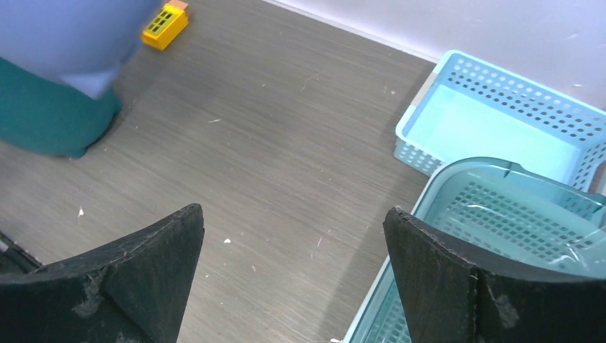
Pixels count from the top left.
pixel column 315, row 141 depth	57.8 cm.
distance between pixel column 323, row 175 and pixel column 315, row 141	6.9 cm.
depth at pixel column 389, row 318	36.1 cm.
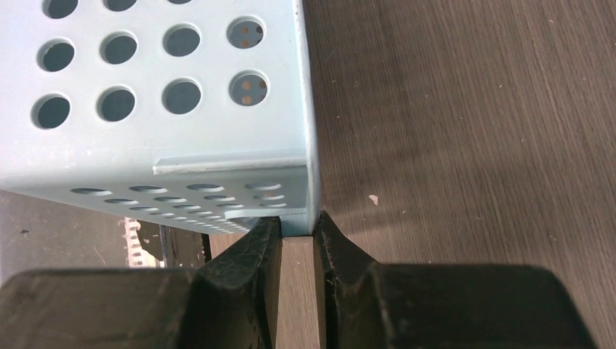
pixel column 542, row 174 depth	22.5 cm.
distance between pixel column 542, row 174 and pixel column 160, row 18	25.8 cm.
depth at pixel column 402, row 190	26.6 cm.
